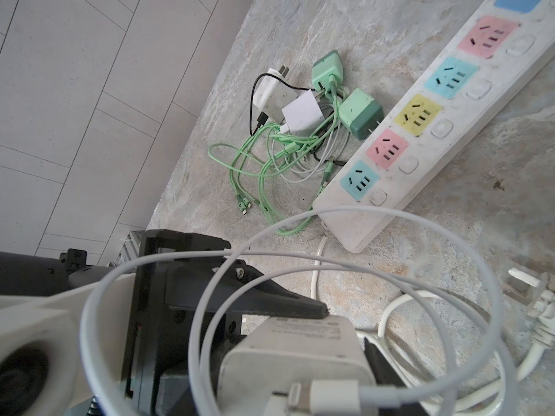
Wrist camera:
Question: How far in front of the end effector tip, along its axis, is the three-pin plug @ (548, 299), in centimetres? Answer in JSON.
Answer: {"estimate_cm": 6.1}

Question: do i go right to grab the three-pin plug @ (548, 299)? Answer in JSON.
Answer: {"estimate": true}

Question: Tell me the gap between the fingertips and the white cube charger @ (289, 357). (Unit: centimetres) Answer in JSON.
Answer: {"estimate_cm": 2.2}

